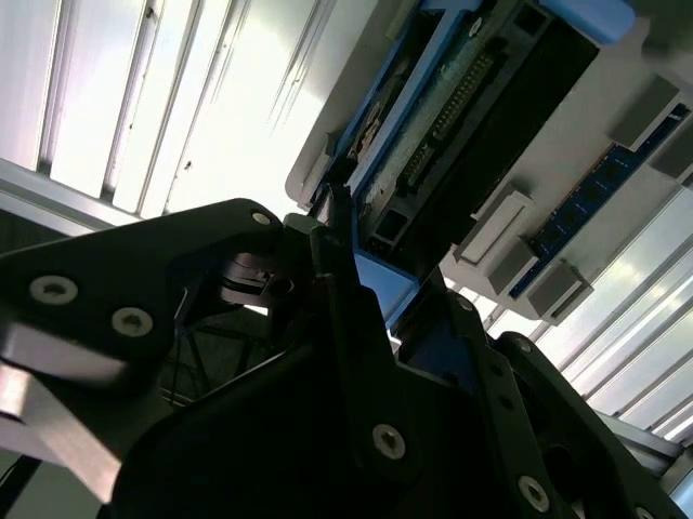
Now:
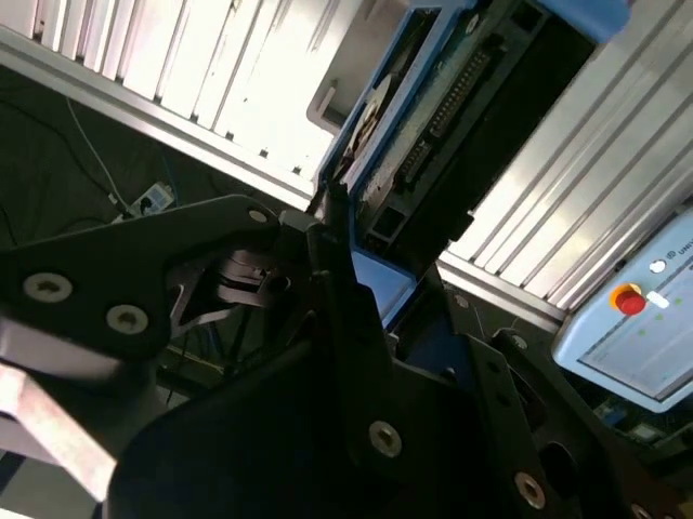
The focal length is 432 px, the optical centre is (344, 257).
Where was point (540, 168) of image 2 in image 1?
[664, 259]
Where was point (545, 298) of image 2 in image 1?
[647, 428]
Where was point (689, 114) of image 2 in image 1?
out of view
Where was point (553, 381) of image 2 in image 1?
on the gripper
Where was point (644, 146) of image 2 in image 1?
out of view
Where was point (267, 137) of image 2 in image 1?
hidden
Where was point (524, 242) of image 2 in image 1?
[625, 360]
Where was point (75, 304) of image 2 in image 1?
on the gripper
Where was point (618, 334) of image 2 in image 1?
out of view
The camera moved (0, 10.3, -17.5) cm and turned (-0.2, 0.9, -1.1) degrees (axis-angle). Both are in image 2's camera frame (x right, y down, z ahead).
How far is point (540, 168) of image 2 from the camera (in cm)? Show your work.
Match in image 1: (664, 259)
Lens distortion: small
Corrected for the turn = (664, 259) rotated by (0.2, -0.9, 1.1) degrees = (654, 263)
Parallax in x = 654 - 540 = 114 px
Pixels from centre = 654 - 344 = 310 px
Depth = (focal length * move right - pixels from centre * move ahead) / parallax = (432 * 0 - 310 * (-17.5)) / 114 = (0 - (-5425)) / 114 = 5425 / 114 = 47.6 cm
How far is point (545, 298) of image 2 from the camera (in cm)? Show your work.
Match in image 1: (647, 428)
Lens distortion: small
Corrected for the turn = (647, 428) rotated by (0.2, -0.9, 1.1) degrees = (633, 430)
Parallax in y = 430 - 298 = 132 px
Pixels from centre = 430 - 257 = 173 px
Depth = (focal length * move down - pixels from centre * move ahead) / parallax = (432 * 10.3 - 173 * (-17.5)) / 132 = (4449.6 - (-3027.5)) / 132 = 7477.1 / 132 = 56.6 cm
